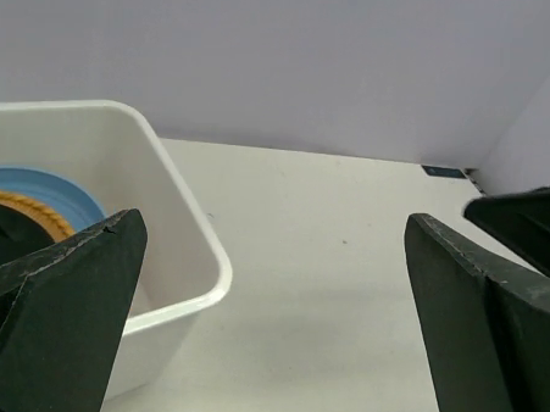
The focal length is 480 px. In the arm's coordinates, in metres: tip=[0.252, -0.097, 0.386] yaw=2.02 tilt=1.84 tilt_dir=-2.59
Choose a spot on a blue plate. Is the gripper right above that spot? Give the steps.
Blue plate: at (56, 191)
Where the gripper would land: below the image
Offset right in the image ≈ -0.155 m
Offset up in the image ≈ 0.270 m
Image right, in the arm's axes = (cos(yaw), sin(yaw)) = (cos(2.02), sin(2.02)) = (-0.434, 0.901)
Image up, in the arm's axes = (-sin(yaw), cos(yaw)) = (-0.901, -0.434)
Move = offset right × image right + offset up × image up = -0.155 × (-0.434, 0.901) + 0.270 × (-0.901, -0.434) = (-0.176, -0.257) m
New position = tip + move = (0.252, -0.097) + (-0.176, -0.257) = (0.076, -0.354) m
Length of the move = √((-0.176)² + (-0.257)²) = 0.311 m
Lined up (within 0.02 m)? 0.311 ≥ 0.02, so no
